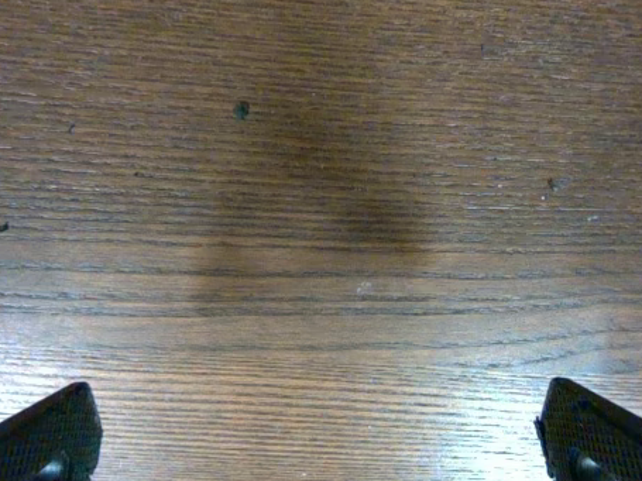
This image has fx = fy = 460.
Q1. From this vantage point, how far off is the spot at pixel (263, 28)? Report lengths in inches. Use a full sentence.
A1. The camera sees the spot at pixel (263, 28) at a depth of 4.3 inches.

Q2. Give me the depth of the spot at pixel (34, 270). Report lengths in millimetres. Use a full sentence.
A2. The spot at pixel (34, 270) is at a depth of 120 millimetres.

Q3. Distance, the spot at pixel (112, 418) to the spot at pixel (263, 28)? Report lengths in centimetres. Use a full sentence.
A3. The segment joining the spot at pixel (112, 418) and the spot at pixel (263, 28) has a length of 11.3 centimetres.

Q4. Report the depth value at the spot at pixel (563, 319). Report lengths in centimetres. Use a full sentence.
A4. Measured from the camera, the spot at pixel (563, 319) is 12.9 centimetres away.

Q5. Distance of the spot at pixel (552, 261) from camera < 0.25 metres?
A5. yes

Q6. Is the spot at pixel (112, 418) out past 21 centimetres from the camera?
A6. no

